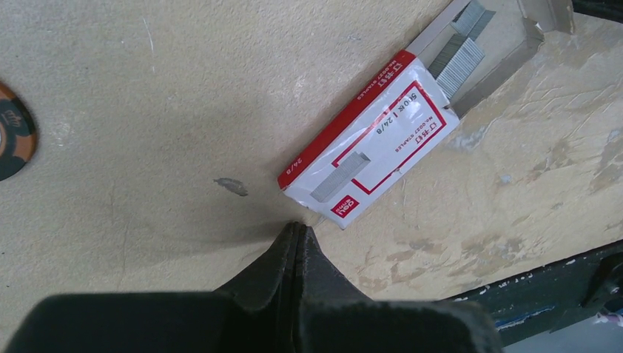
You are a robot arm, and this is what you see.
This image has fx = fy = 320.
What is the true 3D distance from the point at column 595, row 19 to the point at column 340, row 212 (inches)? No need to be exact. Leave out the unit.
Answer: 5
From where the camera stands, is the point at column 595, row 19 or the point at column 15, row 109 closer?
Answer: point at column 15, row 109
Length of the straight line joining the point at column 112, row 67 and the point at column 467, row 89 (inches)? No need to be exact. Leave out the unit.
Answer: 5
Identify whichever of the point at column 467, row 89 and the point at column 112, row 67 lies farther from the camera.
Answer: point at column 467, row 89
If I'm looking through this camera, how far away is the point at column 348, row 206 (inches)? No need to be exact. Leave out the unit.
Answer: 5
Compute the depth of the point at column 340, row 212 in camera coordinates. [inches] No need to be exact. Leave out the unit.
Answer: 5
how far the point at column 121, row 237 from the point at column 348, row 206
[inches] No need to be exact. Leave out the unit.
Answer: 4
